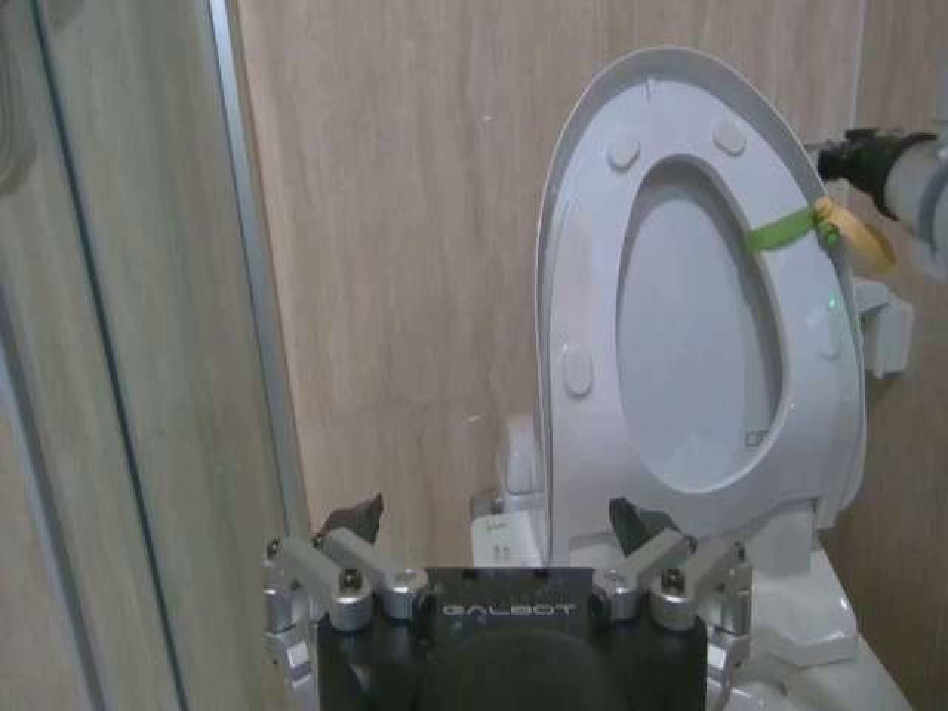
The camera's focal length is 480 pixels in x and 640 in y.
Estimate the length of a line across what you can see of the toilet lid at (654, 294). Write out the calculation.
Physical size ~ 36.7 cm
Opposite edges: (538, 307), (848, 275)
Size in the image = sqrt((848 - 538)**2 + (307 - 275)**2) = 312 px
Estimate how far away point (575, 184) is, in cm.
57.9
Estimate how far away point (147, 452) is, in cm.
53.1
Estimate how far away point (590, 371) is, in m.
0.552
